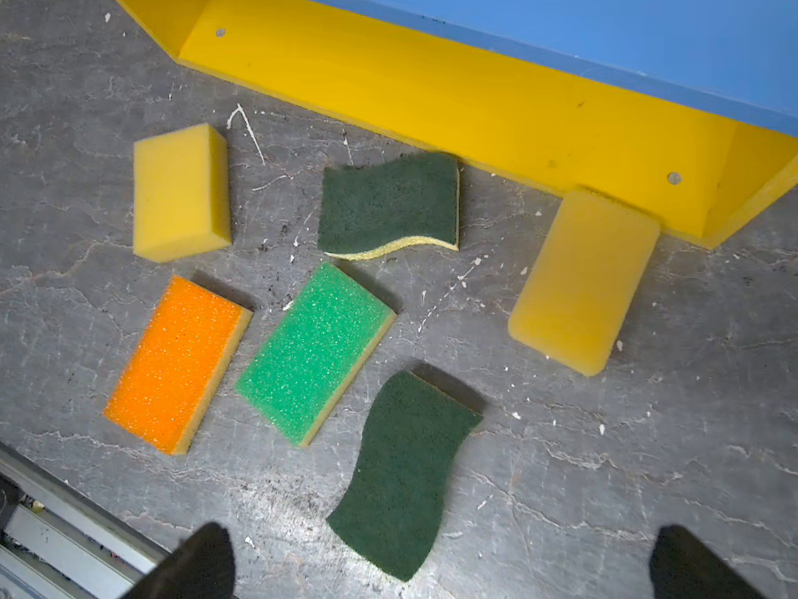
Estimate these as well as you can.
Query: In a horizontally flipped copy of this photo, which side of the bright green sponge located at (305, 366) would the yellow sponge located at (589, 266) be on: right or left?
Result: left
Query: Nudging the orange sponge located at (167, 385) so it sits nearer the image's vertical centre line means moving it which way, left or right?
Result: right
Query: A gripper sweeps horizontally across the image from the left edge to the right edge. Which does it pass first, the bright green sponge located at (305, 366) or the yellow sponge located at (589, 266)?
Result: the bright green sponge
